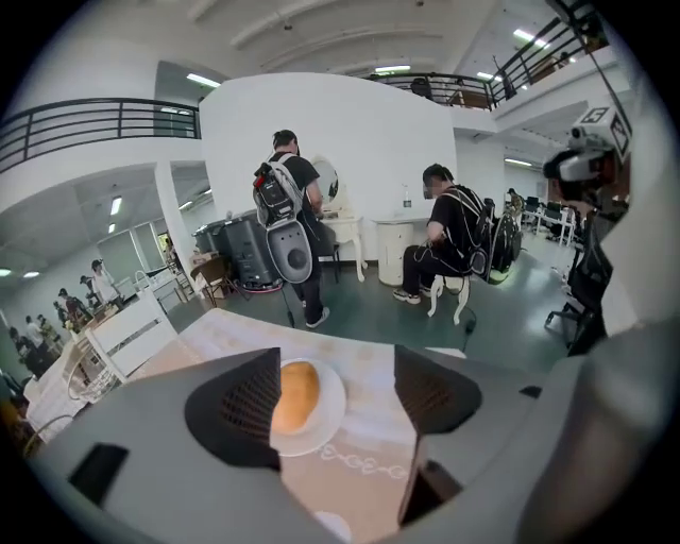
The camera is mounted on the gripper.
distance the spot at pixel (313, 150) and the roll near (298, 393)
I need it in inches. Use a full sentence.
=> A string stretched from the spot at pixel (313, 150) to the roll near (298, 393) would measure 97.4 inches.
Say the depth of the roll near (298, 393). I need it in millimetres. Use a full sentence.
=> The distance from the camera to the roll near (298, 393) is 153 millimetres.
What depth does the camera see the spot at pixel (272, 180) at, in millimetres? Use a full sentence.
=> The spot at pixel (272, 180) is at a depth of 951 millimetres.
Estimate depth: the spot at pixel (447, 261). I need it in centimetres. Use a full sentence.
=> In camera coordinates, the spot at pixel (447, 261) has a depth of 100.1 centimetres.
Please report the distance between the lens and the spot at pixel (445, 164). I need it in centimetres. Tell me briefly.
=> The depth of the spot at pixel (445, 164) is 154.2 centimetres.
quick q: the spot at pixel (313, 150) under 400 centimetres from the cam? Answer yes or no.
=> yes
